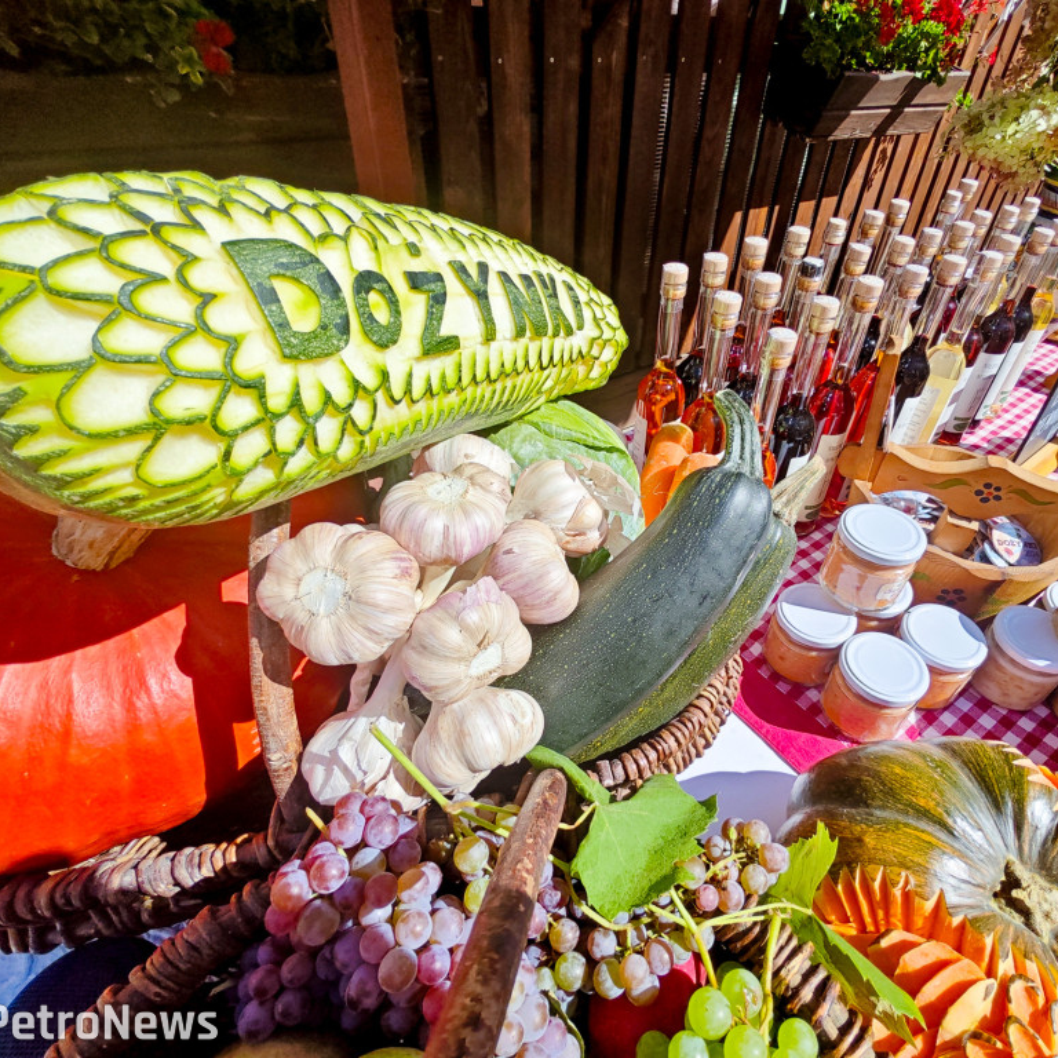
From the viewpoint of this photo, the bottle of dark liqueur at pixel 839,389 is 67.9 cm away.
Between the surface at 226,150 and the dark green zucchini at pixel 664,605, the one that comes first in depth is the dark green zucchini at pixel 664,605.
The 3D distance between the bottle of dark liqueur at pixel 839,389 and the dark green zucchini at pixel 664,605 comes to 38.2 cm.
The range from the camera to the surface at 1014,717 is 56.0 cm.
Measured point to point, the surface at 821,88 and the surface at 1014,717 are 58.3 cm apart.
